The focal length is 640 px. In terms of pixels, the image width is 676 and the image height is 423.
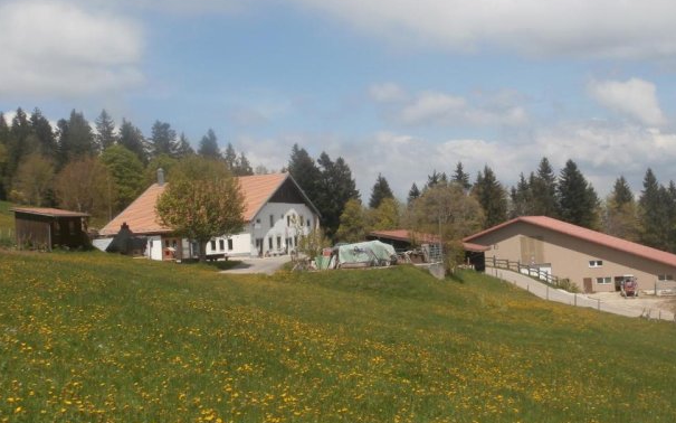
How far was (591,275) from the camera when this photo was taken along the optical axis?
2939 inches

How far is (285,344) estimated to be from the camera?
14914mm

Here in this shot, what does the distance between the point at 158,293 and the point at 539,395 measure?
1170 cm

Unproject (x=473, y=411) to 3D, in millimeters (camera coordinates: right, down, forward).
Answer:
(2525, 3725, 11891)

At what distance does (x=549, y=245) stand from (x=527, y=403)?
67.4 m

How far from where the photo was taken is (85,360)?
35.5 ft

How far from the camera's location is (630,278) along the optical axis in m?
70.6

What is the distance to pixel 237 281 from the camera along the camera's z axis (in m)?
33.3

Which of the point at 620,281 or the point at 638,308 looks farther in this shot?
the point at 620,281

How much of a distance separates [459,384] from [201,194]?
3673cm

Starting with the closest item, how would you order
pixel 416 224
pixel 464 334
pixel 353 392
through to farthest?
pixel 353 392 → pixel 464 334 → pixel 416 224

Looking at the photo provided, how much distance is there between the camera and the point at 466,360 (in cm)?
1742

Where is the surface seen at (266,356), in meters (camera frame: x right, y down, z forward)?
(-1.51, 3.05, 13.41)

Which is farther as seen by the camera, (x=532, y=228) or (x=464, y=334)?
(x=532, y=228)

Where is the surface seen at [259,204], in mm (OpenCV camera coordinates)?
(-7970, -737, 64753)

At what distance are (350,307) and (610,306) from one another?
32.8m

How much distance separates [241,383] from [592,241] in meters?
69.6

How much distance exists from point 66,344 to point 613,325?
100ft

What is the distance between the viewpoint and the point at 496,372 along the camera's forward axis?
1645 centimetres

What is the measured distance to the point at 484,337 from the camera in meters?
23.7

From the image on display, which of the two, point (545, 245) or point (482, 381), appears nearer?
point (482, 381)

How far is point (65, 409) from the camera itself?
27.8 ft

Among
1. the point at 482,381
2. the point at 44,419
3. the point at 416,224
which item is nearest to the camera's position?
the point at 44,419
